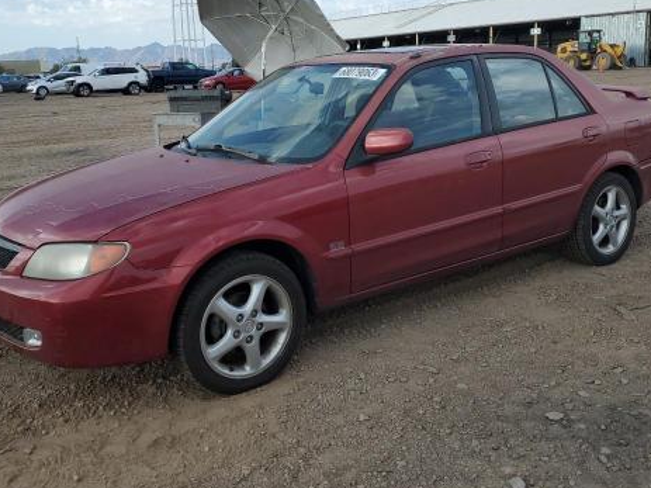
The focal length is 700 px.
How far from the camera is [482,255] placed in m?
4.35

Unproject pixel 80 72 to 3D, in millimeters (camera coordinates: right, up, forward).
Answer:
(-13164, 9233, 37392)

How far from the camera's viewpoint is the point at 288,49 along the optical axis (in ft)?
39.4

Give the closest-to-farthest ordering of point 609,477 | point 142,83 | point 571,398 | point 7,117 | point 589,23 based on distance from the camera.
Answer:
point 609,477 → point 571,398 → point 7,117 → point 142,83 → point 589,23

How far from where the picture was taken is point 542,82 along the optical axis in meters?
4.69

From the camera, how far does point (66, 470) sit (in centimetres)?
293

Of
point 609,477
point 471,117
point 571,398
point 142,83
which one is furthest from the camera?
point 142,83

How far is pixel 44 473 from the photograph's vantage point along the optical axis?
9.57 ft

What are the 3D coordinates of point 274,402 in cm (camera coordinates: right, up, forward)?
(-24, -76, 339)

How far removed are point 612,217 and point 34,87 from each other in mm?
35578

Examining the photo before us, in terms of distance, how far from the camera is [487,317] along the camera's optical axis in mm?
4263

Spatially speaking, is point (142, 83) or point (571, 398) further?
point (142, 83)

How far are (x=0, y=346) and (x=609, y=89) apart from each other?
4.69 meters

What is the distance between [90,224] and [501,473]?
204 centimetres

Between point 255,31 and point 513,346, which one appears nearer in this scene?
point 513,346

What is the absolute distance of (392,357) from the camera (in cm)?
378

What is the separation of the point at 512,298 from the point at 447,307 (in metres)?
0.45

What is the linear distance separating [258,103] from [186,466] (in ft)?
7.91

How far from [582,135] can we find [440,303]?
4.97 ft

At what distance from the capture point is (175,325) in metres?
3.23

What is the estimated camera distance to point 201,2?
11556mm

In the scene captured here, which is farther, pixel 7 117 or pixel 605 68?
pixel 605 68

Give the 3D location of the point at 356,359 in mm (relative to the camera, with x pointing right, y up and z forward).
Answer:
(165, -615, 3785)
